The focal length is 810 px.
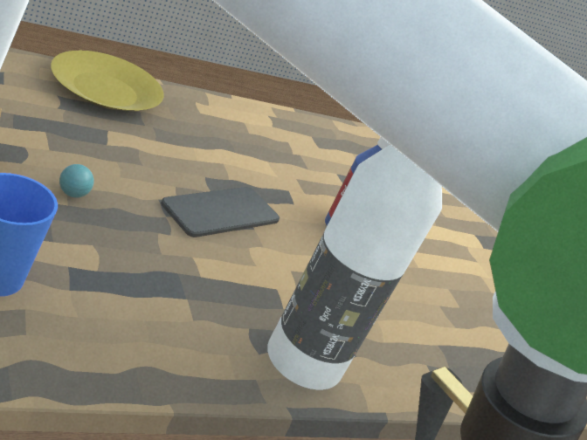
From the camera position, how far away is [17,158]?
38.30 inches

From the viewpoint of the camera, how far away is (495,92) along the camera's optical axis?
0.36m

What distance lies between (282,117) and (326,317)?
62.5 cm

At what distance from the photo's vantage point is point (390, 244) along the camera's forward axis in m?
0.74

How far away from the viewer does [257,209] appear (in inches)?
42.33

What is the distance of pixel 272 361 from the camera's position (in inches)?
33.64

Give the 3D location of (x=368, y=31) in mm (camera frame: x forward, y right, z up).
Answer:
(374, 34, 87)

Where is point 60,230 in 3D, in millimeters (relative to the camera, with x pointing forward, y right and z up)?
(895, -260, -11)

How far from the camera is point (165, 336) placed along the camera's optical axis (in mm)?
823

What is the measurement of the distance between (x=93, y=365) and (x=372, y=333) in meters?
0.35

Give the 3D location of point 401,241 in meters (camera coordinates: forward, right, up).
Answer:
(0.745, 0.099, -0.020)

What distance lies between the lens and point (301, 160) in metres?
1.26

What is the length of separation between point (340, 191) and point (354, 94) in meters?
0.71

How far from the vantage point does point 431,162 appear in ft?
1.28

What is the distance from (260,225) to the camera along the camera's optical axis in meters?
1.06
